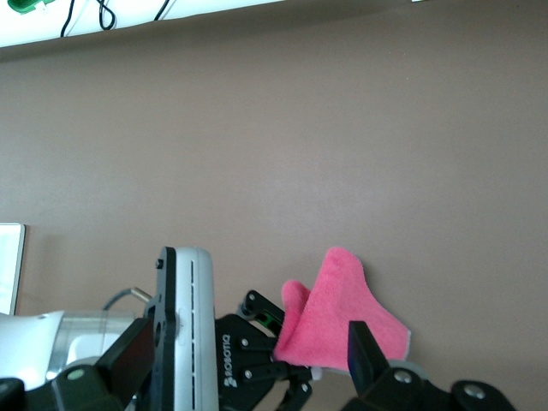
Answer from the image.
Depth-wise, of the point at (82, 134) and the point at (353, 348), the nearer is the point at (353, 348).
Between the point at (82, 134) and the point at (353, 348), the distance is 71.6 cm.
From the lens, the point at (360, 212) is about 48.4 cm away.
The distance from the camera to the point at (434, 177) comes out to 46.1 cm.
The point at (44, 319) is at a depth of 28.0 cm.
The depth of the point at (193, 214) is 56.7 cm.
